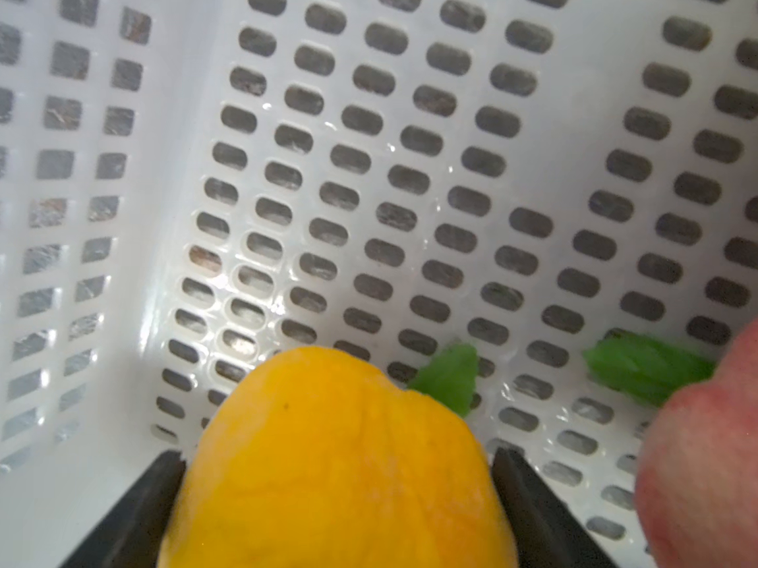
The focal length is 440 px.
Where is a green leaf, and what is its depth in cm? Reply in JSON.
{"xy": [643, 367], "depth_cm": 10.1}
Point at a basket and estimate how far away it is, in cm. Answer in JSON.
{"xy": [134, 114], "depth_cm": 11.3}
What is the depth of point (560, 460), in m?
0.12
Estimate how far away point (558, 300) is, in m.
0.11
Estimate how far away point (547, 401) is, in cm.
11.6
